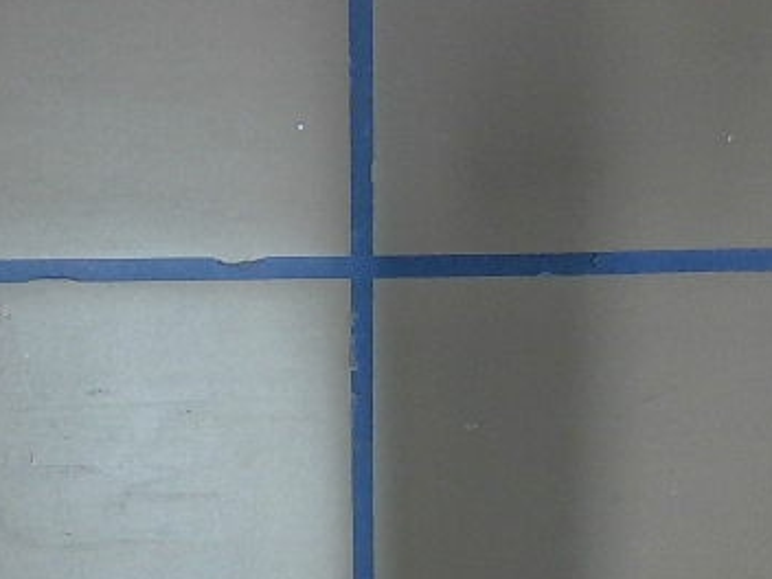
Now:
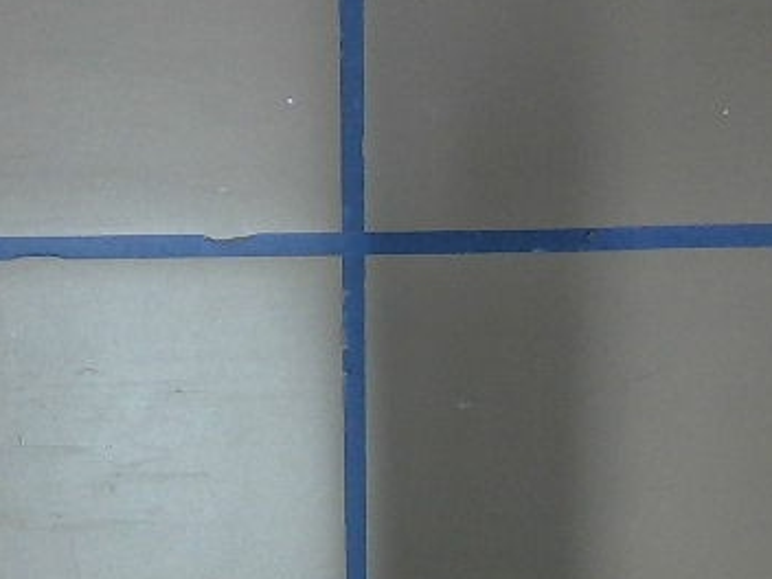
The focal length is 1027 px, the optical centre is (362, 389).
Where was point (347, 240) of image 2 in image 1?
[356, 263]
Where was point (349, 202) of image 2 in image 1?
[359, 226]
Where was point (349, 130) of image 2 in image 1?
[359, 156]
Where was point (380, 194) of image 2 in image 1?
[388, 218]
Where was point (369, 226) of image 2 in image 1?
[378, 250]
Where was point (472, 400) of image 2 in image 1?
[479, 421]
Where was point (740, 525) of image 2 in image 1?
[744, 546]
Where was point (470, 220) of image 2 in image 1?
[477, 244]
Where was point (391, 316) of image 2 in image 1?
[399, 339]
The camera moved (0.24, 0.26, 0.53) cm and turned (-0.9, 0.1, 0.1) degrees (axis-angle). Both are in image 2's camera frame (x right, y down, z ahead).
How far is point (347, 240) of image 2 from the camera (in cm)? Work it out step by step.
Same point in image 1: (356, 263)
Lens distortion: small
Without the rotation = (356, 263) rotated by (0.9, -0.1, -0.1) degrees = (354, 247)
Parallax in x = 354 - 347 = 7 px, too small to triangulate
Depth by eye ~ 42.5 cm
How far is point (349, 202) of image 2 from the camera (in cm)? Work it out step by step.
Same point in image 1: (359, 226)
Lens distortion: small
Without the rotation = (359, 226) rotated by (0.9, -0.1, -0.1) degrees = (357, 209)
Parallax in x = 357 - 349 = 8 px, too small to triangulate
Depth by eye ~ 42.1 cm
